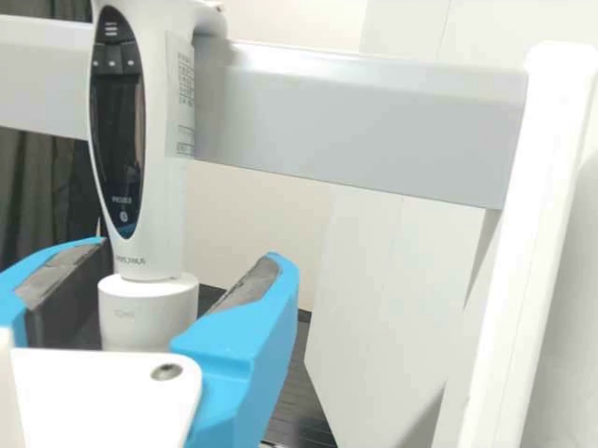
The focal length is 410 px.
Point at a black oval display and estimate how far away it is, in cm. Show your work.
Position in the image: (117, 95)
Edges: (91, 123), (144, 121)
Size in the image = sqrt((144 - 91)**2 + (123 - 121)**2) = 53 px
Real size ~ 1.8 cm
Distance = focal length * real size / size in the image = 410 * 1.8 / 53 = 13.9 cm
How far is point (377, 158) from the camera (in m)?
0.154
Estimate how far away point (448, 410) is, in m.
0.160
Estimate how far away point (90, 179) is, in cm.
108.0
